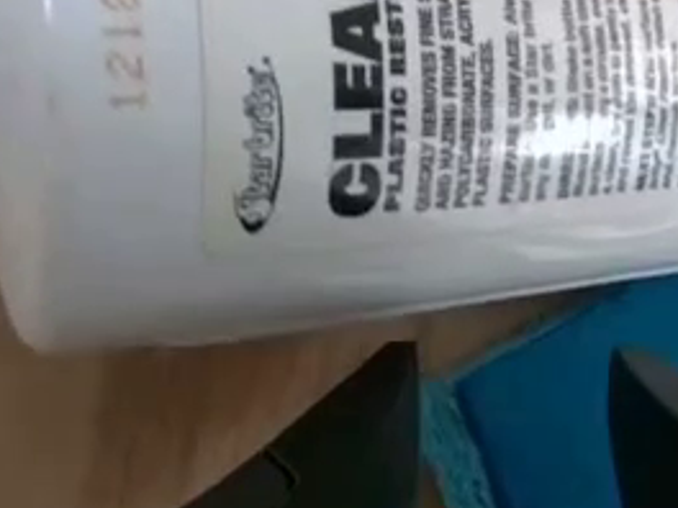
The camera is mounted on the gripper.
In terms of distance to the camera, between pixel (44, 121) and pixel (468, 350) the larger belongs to pixel (468, 350).
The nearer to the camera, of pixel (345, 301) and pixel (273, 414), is pixel (345, 301).
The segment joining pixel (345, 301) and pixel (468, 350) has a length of 4 centimeters.
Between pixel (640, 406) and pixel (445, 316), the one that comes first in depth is pixel (640, 406).
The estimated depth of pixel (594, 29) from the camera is 10 centimeters.
